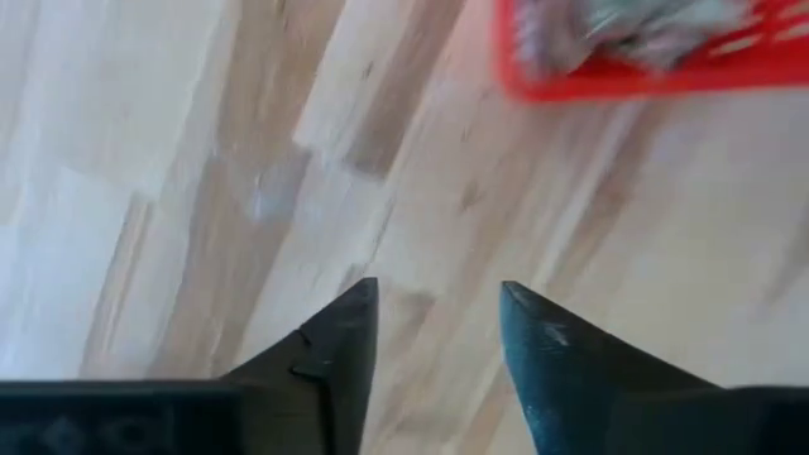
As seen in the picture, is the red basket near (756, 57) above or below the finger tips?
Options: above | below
above
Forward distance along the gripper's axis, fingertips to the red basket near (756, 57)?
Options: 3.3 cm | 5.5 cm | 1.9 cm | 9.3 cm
9.3 cm
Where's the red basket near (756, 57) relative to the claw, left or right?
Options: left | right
right
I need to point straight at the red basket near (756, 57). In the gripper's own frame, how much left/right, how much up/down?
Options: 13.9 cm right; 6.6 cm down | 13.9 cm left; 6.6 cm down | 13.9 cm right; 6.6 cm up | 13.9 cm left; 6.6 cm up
13.9 cm right; 6.6 cm up
